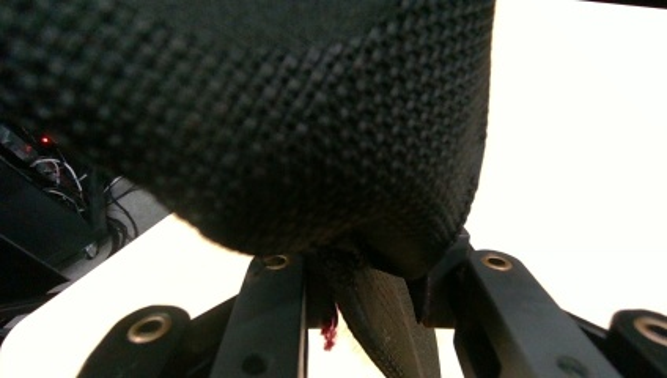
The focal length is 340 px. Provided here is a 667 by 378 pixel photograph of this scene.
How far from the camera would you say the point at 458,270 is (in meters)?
0.079

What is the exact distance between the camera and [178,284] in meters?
0.360

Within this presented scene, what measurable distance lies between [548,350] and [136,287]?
384 millimetres

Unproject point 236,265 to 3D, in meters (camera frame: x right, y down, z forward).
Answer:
(-0.114, 0.089, 0.400)

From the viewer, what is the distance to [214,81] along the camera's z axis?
0.114 feet

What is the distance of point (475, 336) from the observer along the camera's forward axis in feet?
0.241

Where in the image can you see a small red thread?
(329, 334)

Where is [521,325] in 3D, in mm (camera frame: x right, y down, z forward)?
(32, 23, 58)

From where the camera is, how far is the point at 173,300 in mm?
341

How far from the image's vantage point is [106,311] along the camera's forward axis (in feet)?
1.038

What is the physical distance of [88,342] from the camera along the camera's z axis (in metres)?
0.287

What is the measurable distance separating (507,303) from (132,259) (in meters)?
0.412

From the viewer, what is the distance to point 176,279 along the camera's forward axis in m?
0.366
